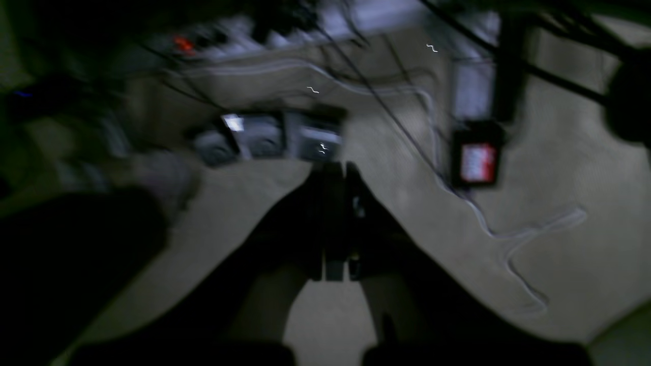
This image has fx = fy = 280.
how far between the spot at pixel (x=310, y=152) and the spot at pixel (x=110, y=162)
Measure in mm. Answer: 543
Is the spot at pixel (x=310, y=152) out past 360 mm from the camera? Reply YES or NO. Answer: YES.
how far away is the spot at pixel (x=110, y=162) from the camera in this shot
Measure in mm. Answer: 725
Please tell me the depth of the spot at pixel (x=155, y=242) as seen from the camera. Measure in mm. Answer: 849
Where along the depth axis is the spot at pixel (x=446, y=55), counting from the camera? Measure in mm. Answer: 541
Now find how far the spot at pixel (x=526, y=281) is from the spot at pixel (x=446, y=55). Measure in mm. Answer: 709
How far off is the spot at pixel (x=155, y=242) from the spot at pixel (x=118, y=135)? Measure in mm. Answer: 345
